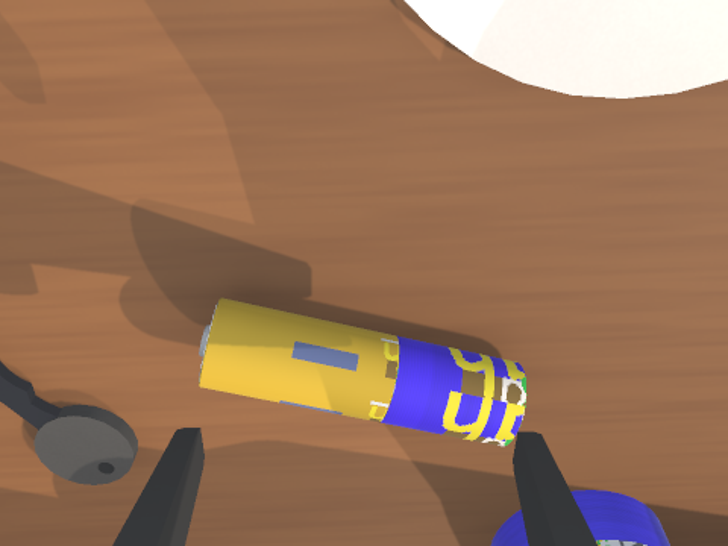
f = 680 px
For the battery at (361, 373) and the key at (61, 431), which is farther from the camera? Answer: The key
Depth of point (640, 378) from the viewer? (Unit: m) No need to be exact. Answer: 0.16 meters
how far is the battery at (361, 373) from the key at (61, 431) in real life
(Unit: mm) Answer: 76 millimeters
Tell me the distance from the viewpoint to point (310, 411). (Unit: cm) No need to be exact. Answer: 16 centimeters
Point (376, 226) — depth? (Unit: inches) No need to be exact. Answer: 5 inches
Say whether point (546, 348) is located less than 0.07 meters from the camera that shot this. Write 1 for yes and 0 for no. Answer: 0
